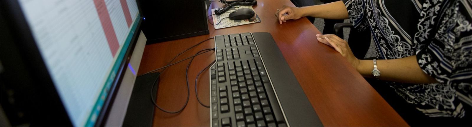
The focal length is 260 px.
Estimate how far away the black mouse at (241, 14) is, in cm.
106.2
